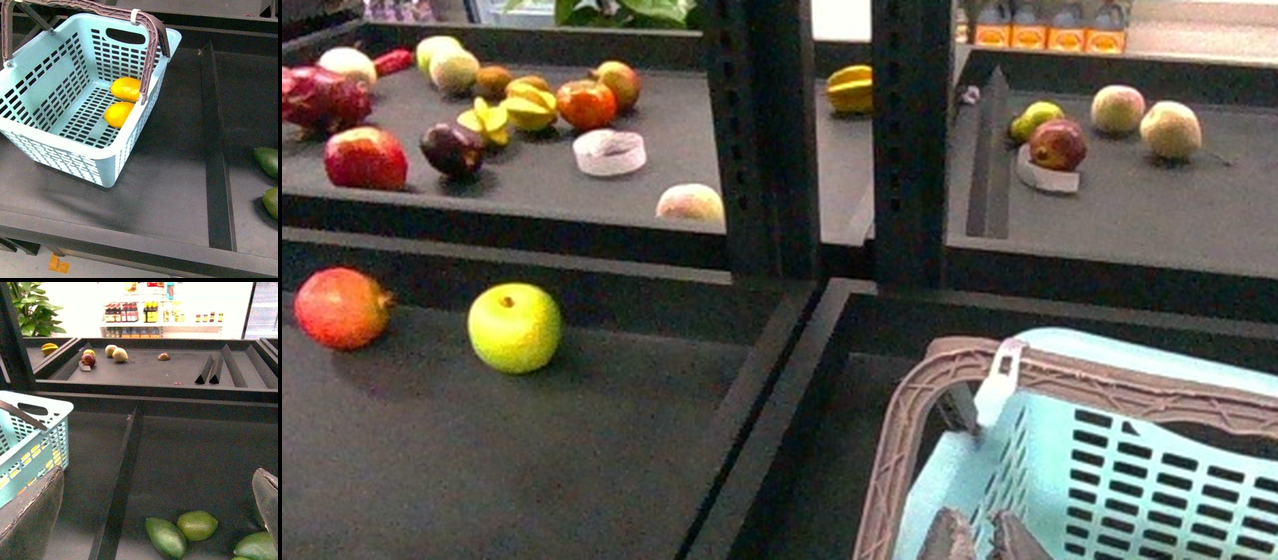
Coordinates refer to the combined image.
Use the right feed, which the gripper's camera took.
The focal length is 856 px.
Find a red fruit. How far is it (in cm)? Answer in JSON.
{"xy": [343, 306], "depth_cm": 81.8}
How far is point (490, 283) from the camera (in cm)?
87.1
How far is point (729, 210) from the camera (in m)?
0.796
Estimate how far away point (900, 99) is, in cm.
71.7
